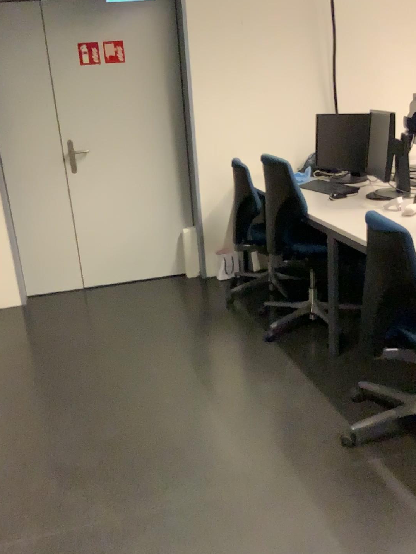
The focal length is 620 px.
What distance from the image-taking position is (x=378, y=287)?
231 centimetres

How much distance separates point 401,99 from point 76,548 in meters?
3.90

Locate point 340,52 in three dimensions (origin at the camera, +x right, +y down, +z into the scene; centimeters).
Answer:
(95, -162, 452)

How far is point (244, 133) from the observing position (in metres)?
4.51

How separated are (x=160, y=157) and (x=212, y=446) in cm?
261

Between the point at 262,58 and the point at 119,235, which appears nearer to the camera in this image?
the point at 262,58

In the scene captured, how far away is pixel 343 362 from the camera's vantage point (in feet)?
10.6

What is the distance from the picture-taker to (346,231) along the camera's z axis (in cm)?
306

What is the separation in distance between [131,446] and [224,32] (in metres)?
2.94

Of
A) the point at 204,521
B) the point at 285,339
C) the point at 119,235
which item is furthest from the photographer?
the point at 119,235

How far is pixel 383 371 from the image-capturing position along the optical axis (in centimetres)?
309

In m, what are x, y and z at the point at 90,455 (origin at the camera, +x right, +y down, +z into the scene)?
(-0.49, 0.75, 2.60)

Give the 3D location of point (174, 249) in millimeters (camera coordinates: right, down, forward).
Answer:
(-258, -213, 4855)

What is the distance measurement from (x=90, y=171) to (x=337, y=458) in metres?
2.88

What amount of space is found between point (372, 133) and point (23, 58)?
234 cm

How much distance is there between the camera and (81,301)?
4447 mm

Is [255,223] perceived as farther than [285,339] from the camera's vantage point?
Yes

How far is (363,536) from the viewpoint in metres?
2.03

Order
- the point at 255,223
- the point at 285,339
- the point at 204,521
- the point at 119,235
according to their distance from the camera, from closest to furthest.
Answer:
the point at 204,521
the point at 285,339
the point at 255,223
the point at 119,235

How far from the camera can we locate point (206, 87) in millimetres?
4376

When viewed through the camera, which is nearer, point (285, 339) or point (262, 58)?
point (285, 339)

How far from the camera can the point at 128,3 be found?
4.21 meters

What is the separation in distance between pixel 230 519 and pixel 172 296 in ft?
7.90
